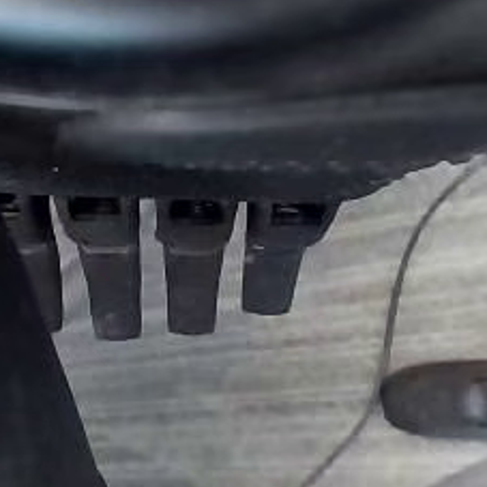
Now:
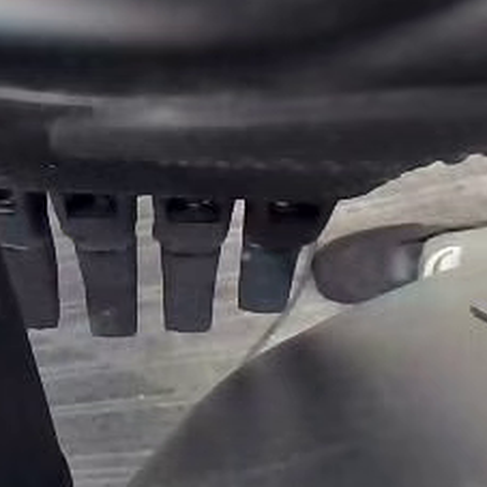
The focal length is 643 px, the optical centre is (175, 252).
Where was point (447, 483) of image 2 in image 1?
out of view
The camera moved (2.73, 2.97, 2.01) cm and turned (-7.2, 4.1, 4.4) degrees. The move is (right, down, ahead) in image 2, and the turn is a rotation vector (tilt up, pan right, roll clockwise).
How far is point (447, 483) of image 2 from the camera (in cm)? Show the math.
Same point in image 1: out of view, so can't triangulate
Estimated depth ≈ 6.3 cm
